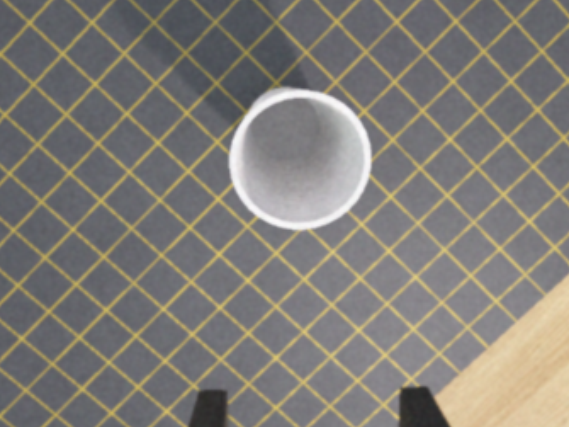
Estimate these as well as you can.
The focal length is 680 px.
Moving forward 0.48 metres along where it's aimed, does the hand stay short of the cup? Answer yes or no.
No
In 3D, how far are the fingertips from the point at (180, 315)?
0.354 metres
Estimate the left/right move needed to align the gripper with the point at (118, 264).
Left by 0.118 metres
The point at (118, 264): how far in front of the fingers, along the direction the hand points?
0.318 metres
